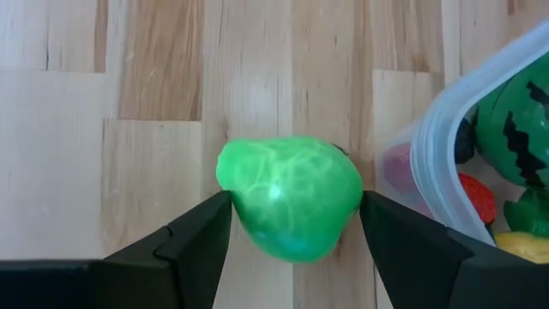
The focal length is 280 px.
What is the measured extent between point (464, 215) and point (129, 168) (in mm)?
130

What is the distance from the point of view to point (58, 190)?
118 millimetres

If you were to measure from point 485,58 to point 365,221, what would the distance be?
12.9cm

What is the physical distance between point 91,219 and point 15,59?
0.249 feet

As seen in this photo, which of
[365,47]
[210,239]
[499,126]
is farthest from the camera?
[365,47]

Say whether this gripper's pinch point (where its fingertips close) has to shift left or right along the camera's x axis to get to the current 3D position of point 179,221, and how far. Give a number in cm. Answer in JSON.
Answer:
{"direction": "left", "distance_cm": 3.7}

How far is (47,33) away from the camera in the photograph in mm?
121

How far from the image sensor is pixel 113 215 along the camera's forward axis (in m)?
0.12

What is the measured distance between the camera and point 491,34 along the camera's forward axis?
0.16m

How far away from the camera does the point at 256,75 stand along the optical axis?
135 mm

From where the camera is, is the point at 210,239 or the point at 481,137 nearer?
the point at 210,239

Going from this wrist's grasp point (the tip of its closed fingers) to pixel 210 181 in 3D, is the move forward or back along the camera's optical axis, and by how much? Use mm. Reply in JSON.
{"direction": "forward", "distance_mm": 19}

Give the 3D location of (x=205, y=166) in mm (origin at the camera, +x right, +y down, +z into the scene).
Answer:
(-33, 4, 129)

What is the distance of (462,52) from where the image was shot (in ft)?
0.51

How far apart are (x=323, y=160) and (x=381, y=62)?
79 millimetres

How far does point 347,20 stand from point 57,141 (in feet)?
0.49

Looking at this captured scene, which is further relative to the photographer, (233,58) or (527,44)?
(233,58)

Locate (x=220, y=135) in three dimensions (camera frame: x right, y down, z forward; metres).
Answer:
(-0.027, -0.010, 0.131)

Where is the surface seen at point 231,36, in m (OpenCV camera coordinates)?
(-0.022, -0.058, 0.134)

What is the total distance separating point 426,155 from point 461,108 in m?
0.02

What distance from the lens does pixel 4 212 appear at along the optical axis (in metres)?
0.12

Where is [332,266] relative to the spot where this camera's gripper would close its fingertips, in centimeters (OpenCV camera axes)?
(1.7, 3.5, 2.7)

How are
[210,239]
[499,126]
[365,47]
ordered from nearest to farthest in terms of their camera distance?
1. [210,239]
2. [499,126]
3. [365,47]

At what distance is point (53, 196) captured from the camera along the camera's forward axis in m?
0.12

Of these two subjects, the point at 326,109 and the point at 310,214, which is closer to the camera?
the point at 310,214

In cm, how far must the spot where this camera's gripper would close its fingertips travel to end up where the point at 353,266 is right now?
5.3

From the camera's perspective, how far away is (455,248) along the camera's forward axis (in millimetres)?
64
